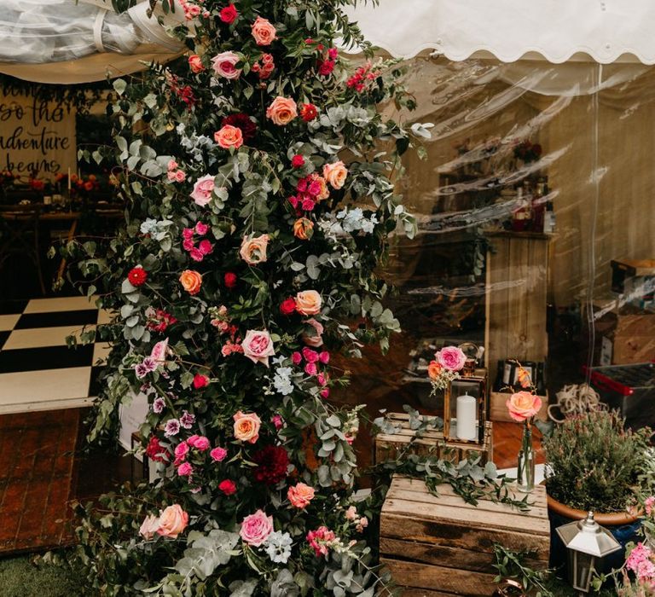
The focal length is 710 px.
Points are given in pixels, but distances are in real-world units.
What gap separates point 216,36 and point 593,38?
168 centimetres

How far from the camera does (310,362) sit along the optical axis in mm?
2107

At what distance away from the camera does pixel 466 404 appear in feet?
8.47

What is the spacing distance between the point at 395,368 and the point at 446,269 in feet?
2.03

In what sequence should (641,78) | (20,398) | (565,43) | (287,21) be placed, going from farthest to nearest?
(20,398), (641,78), (565,43), (287,21)

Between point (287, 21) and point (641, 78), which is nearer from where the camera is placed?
point (287, 21)

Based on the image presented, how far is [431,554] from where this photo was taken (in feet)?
7.42

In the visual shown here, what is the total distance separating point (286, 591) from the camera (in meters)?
2.07

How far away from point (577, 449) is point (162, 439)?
152 cm

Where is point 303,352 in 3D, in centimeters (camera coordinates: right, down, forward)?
(-7, 16, 211)

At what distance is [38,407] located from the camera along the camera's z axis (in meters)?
4.16

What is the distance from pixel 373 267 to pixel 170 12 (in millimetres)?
1080

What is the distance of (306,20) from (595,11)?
157 centimetres

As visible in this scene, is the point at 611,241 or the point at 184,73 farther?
the point at 611,241

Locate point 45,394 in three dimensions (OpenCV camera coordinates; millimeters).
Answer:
(-1726, 588, 4371)

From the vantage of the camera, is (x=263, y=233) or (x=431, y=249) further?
(x=431, y=249)

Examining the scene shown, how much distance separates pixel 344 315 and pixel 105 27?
137 cm

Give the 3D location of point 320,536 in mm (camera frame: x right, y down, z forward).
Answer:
(-21, 697, 2088)

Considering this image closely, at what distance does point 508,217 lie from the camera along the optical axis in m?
3.55

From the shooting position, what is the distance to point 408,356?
12.3 feet

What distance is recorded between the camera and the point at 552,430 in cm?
281

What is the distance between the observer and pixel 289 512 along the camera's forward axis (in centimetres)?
223

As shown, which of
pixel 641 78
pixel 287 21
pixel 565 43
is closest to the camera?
pixel 287 21
